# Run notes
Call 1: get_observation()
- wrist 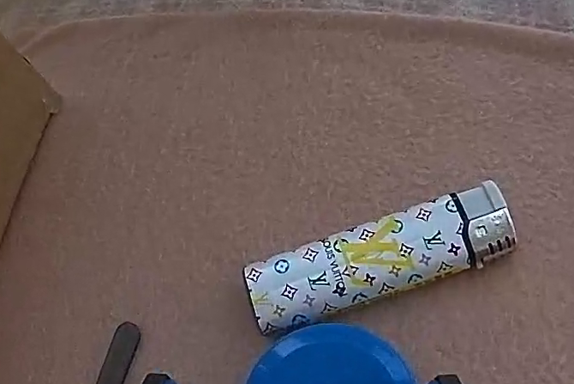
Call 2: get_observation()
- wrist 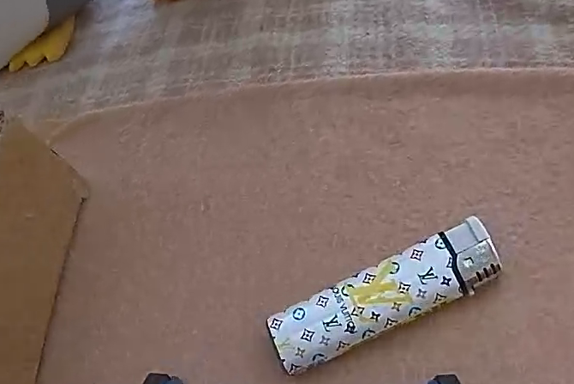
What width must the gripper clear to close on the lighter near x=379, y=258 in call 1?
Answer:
22mm.
